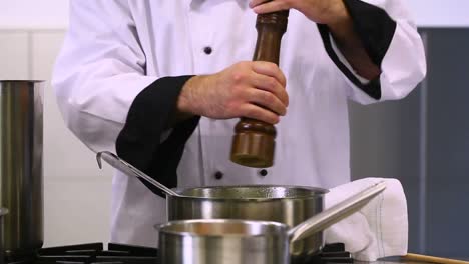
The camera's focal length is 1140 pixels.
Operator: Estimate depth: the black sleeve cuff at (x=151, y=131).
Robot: Around 1.51 metres.
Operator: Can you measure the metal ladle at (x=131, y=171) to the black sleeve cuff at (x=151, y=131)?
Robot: Around 0.13 metres.
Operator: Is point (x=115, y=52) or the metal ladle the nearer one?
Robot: The metal ladle.
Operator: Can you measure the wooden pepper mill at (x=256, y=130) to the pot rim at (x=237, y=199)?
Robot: Around 0.14 metres.
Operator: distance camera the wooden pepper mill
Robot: Around 1.39 metres.
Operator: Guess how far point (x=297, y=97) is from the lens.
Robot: Around 1.75 metres.
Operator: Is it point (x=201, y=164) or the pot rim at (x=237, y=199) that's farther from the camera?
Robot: Point (x=201, y=164).
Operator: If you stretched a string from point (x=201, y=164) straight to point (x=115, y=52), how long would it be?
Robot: Around 0.21 metres.
